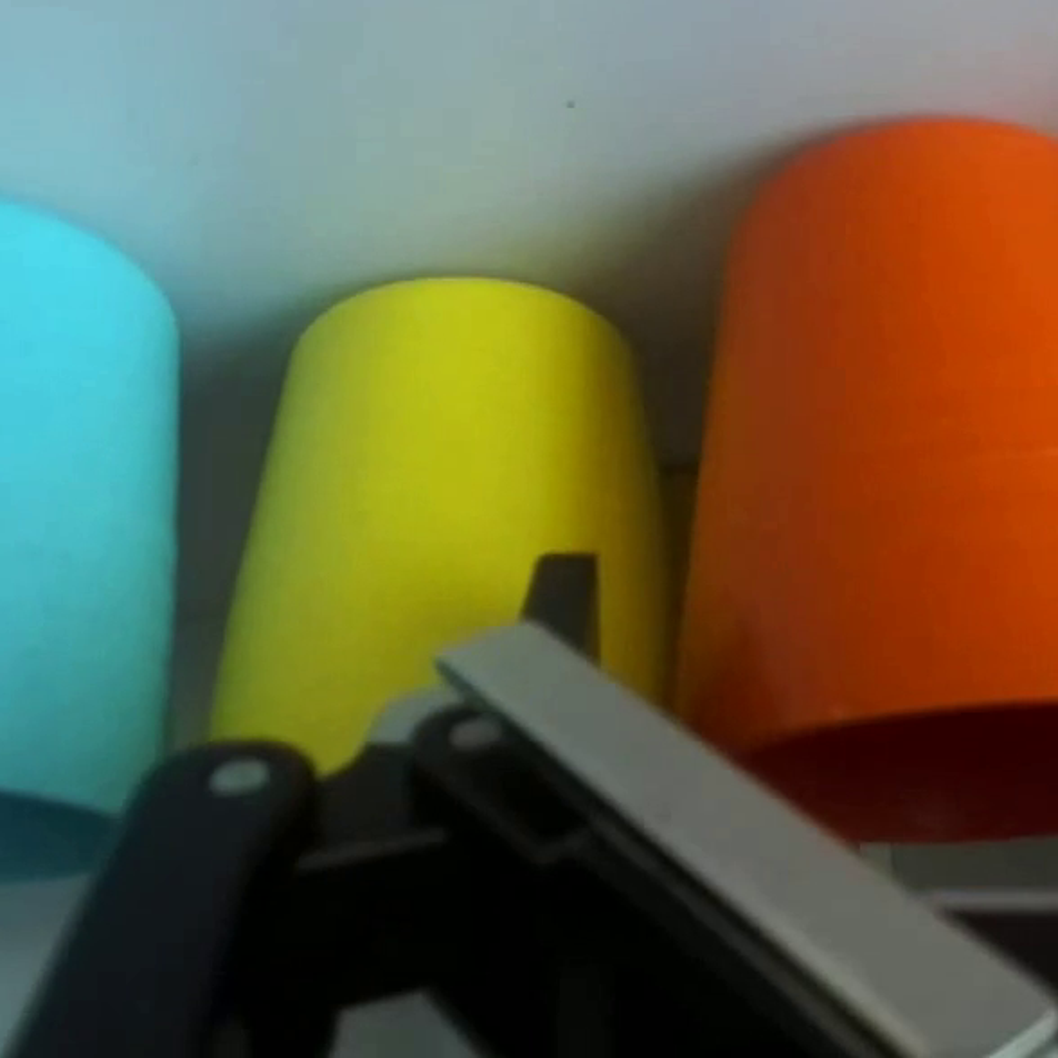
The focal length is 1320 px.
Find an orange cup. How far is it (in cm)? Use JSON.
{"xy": [985, 659], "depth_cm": 13.9}
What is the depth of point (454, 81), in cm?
17.4
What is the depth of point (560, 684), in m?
0.11
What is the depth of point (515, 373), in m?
0.20
